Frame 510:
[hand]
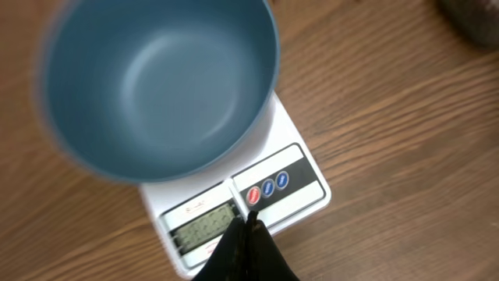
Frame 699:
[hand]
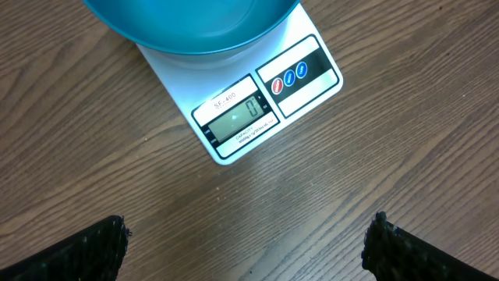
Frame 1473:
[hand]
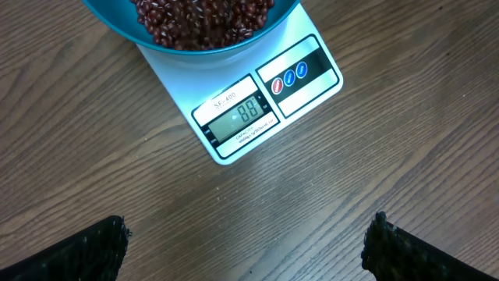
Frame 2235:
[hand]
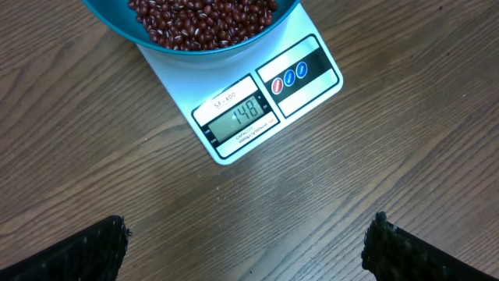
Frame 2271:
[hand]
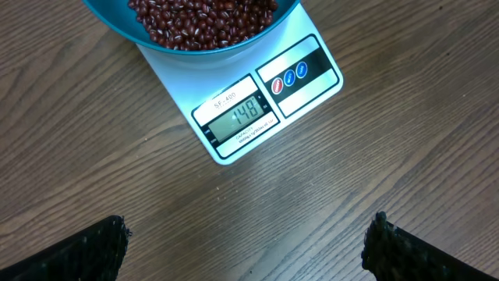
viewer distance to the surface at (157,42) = 207 millimeters
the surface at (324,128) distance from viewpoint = 269 millimeters
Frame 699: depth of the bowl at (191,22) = 230 millimeters
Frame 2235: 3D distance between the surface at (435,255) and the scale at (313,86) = 205 millimeters
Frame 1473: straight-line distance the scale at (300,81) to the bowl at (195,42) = 105 millimeters
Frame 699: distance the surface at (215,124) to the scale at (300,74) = 96 millimeters
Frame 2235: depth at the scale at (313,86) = 252 millimeters
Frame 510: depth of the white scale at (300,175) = 225 millimeters
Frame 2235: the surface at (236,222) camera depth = 264 millimeters
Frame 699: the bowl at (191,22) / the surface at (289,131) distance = 141 millimeters
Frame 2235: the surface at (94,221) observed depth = 254 millimeters
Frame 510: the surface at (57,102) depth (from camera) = 178 millimeters
